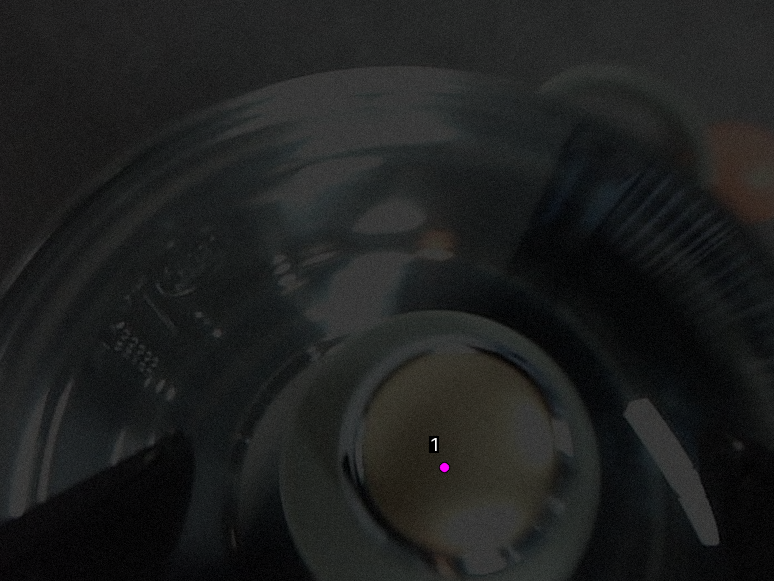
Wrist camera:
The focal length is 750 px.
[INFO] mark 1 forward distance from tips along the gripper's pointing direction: 0.4 inches
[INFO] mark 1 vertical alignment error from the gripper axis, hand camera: 0.4 inches down
